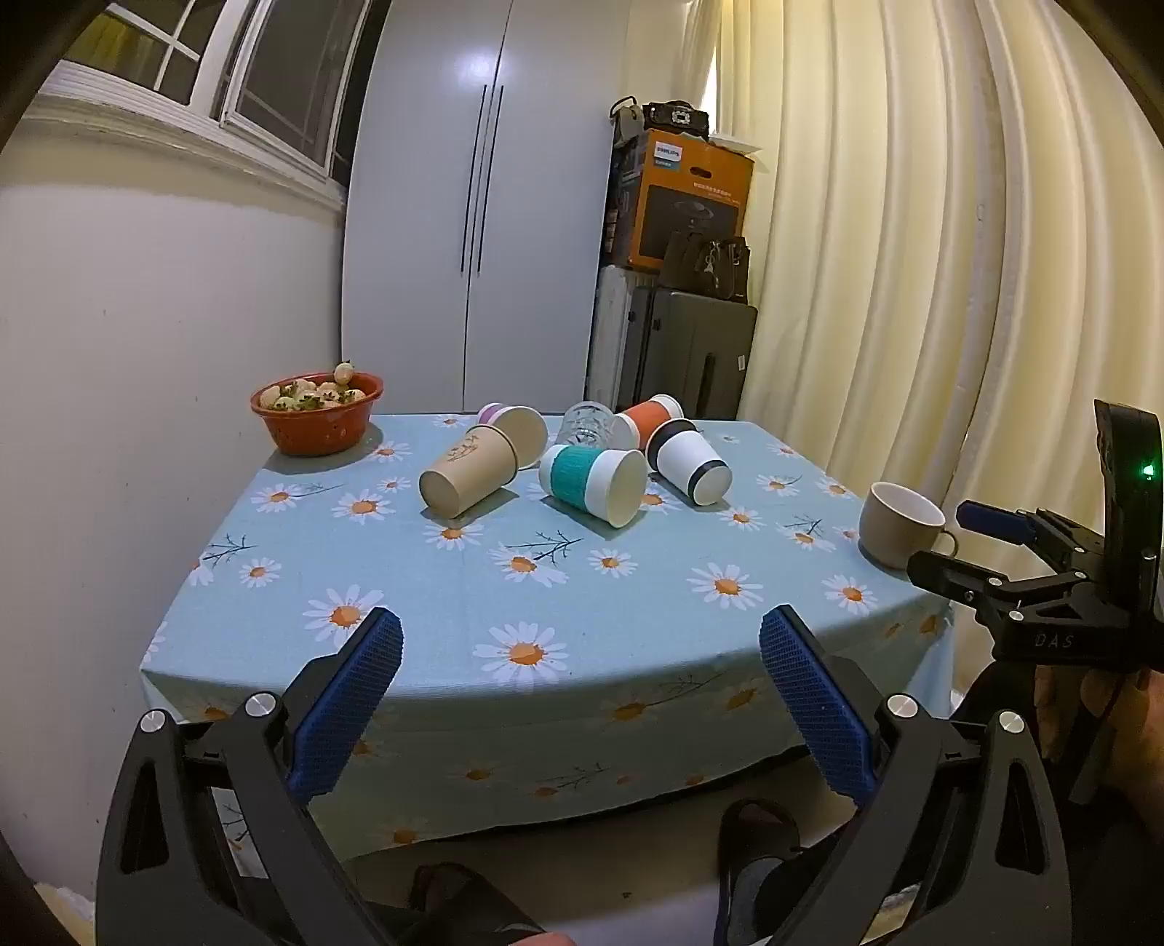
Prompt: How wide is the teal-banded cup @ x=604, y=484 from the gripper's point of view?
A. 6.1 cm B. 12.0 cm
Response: A.

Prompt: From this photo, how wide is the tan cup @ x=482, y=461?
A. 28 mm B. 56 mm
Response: B.

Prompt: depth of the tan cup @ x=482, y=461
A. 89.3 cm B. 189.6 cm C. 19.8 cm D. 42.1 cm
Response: D.

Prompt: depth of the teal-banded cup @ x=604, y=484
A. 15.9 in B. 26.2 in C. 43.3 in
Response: A.

